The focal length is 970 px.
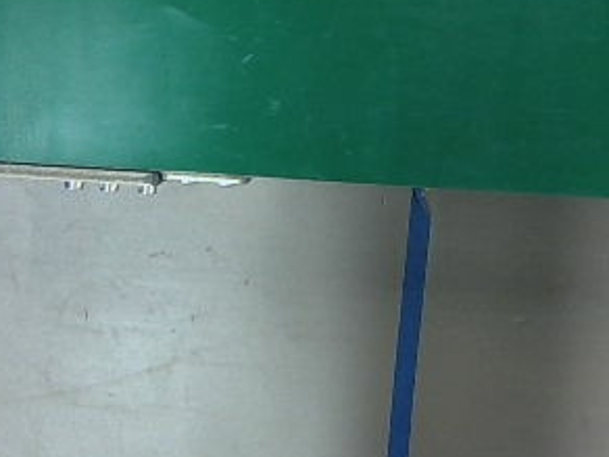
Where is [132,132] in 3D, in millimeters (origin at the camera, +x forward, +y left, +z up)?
(372, 66, 37)

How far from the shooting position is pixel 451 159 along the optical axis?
37.0cm

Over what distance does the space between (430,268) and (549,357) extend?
2.79 inches

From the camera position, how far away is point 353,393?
459mm

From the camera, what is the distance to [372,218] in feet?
1.458

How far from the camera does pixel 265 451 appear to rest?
46.6 cm

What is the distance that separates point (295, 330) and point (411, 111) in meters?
0.134

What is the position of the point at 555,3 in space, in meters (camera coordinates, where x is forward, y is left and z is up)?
(0.362, -0.096, 0.086)

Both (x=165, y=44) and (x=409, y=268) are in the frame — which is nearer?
(x=165, y=44)

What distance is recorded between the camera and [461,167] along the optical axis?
1.216 ft

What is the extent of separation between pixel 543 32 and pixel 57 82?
0.186m

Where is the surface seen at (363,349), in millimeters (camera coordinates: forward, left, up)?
(456, -28, -56)

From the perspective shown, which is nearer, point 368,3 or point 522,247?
point 368,3

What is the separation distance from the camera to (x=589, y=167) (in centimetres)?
37.0

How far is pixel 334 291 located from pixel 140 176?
119 millimetres

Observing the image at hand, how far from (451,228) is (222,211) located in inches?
4.17

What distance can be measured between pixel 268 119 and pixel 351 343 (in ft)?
0.435

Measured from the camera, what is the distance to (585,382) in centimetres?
45.5

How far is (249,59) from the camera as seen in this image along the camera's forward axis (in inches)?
14.46

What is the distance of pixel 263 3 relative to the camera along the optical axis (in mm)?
364
